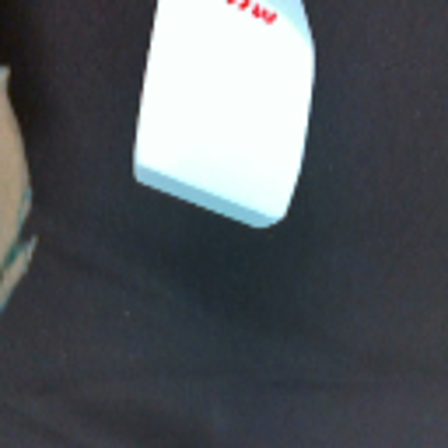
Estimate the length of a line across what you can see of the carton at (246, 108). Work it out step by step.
Physical span ≈ 5.1 cm
Edge pixels: (145, 93), (307, 118)
Span in the image = √((307 − 145)² + (118 − 93)²) = 164 px
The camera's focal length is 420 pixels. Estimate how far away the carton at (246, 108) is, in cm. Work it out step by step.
Depth = focal length × physical span / span in the image = 420 × 5.1 / 164 = 13.1 cm
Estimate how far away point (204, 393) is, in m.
0.28
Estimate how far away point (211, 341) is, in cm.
25.9
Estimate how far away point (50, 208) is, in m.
0.22
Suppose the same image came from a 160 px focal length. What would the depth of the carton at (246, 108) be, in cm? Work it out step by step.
Depth = focal length × physical span / span in the image = 160 × 5.1 / 164 = 5.0 cm
